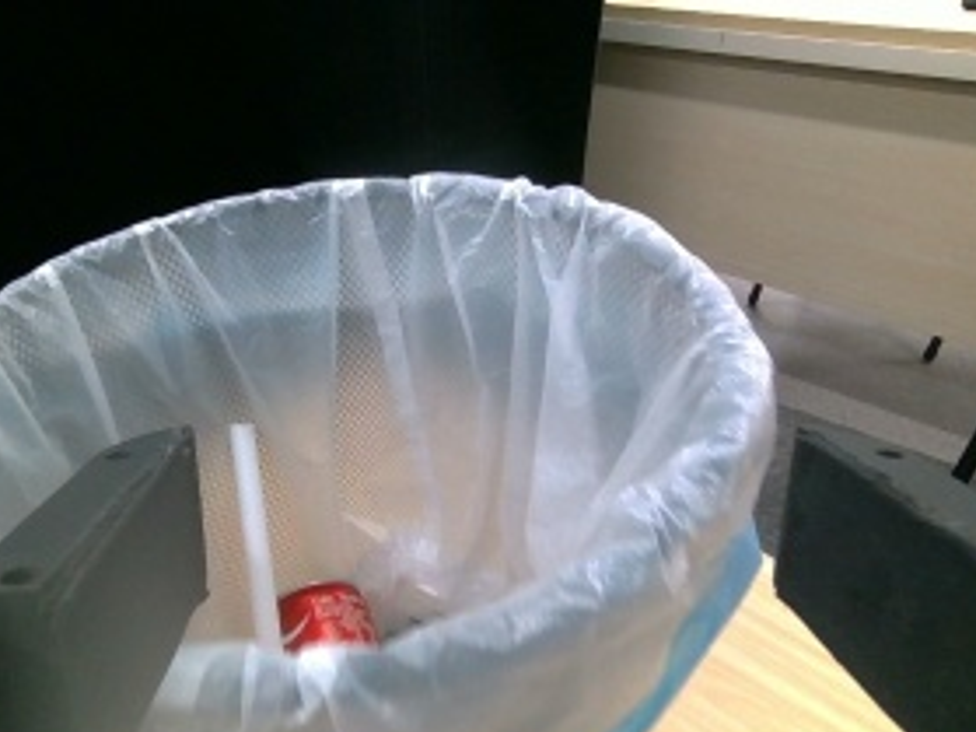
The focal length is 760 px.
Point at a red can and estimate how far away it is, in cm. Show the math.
Pixel: (327, 618)
Edge pixels: (280, 622), (370, 610)
Size in the image = sqrt((370 - 280)**2 + (622 - 610)**2) = 91 px
Real size ~ 4.7 cm
Distance = focal length * real size / size in the image = 760 * 4.7 / 91 = 39.3 cm
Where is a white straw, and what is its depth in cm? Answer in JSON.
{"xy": [253, 527], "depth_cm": 36.2}
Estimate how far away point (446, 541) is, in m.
0.384
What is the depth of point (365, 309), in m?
0.334
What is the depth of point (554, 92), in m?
1.365
